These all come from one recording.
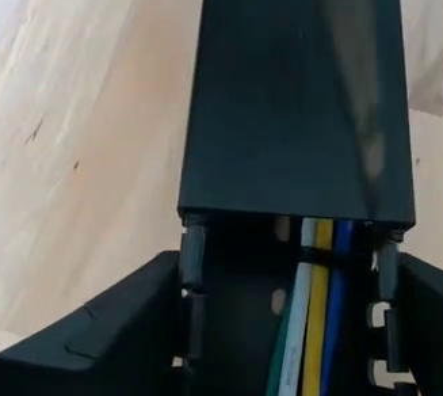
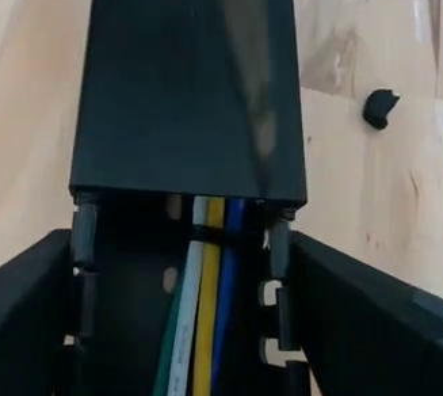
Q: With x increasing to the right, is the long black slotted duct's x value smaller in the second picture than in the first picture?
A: Yes
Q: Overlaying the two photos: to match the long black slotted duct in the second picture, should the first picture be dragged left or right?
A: Left
